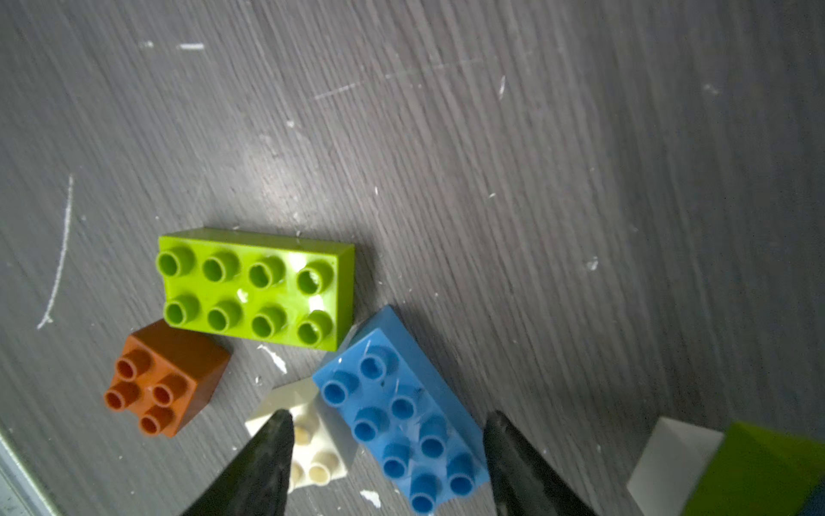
To point right at the lime green brick seen at (250,285), I need to shift 0.05 m left and 0.04 m up.
The camera sees the lime green brick seen at (250,285) at a depth of 0.09 m.
The blue brick seen at (379,380) is at a depth of 0.09 m.
Measured against the claw, the blue brick seen at (379,380) lies left.
